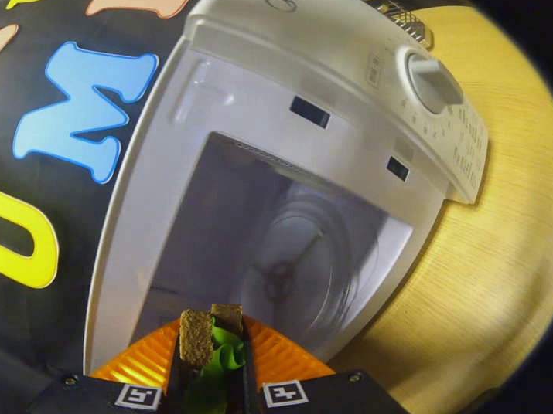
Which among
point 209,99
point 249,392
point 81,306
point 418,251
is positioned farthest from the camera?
point 81,306

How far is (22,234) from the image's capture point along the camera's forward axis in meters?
0.40

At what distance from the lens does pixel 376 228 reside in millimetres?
204

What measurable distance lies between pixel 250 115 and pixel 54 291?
2.446 ft

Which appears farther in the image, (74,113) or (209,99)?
(74,113)

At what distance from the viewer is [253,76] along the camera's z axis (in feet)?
0.33

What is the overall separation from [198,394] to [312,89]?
0.532 ft

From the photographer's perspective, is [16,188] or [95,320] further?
[16,188]

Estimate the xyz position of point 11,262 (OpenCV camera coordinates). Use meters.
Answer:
(-0.724, 0.175, 0.396)

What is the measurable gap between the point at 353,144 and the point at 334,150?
14 mm

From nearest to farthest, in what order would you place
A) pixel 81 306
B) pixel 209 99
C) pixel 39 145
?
pixel 209 99, pixel 39 145, pixel 81 306

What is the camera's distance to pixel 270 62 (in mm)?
96

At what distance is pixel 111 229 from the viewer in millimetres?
94

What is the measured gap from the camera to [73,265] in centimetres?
46.8

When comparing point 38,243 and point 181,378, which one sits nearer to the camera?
point 181,378

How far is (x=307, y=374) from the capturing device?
0.244ft

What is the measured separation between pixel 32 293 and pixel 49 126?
0.55m

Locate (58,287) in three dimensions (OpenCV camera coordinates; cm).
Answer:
(-57.0, 25.1, 45.9)

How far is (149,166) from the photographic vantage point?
0.311 ft

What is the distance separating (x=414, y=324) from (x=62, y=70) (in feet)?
2.59

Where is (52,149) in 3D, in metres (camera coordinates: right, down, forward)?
(-0.488, -0.165, 0.391)

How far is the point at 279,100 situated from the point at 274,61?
0.02 m

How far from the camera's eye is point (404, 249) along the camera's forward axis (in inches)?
7.24
